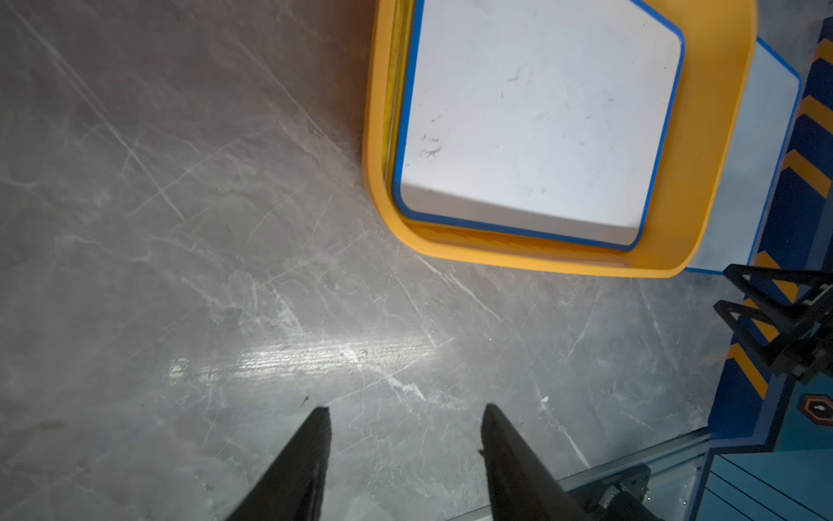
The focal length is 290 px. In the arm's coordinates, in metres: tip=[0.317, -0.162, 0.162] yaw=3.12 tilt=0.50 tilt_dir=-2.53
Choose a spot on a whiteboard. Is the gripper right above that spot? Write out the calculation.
Whiteboard: at (542, 84)
Spot straight below the gripper: (331, 292)
Offset right in the picture ≈ 0.169 m
Offset up in the picture ≈ 0.152 m
Picture right, in the arm's axes = (cos(yaw), sin(yaw)) = (cos(3.12), sin(3.12)) = (-1.000, 0.022)
Picture up, in the arm's axes = (-sin(yaw), cos(yaw)) = (-0.022, -1.000)
Move = offset right × picture right + offset up × picture up = 0.169 × (-1.000, 0.022) + 0.152 × (-0.022, -1.000) = (-0.172, -0.148) m
New position = tip + move = (0.317, -0.162) + (-0.172, -0.148) = (0.145, -0.310) m
Distance to move = √((-0.172)² + (-0.148)²) = 0.227 m
Lined up (within 0.02 m)? 0.227 ≥ 0.02, so no
